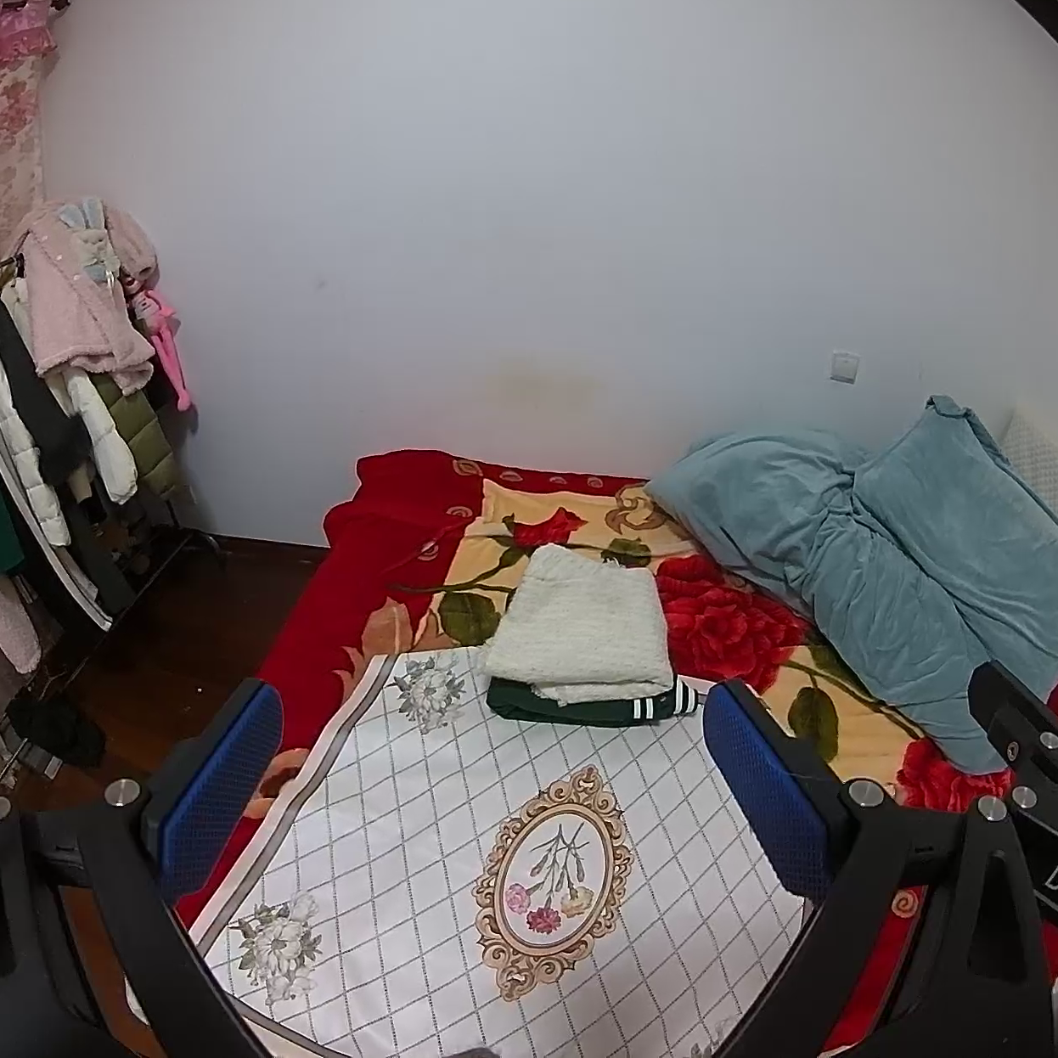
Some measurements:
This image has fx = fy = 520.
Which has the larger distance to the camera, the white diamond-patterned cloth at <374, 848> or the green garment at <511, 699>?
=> the green garment
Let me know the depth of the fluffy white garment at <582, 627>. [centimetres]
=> approx. 82.2 cm
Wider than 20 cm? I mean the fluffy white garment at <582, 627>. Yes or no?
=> yes
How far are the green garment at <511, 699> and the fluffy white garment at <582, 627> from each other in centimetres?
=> approx. 16.7 cm
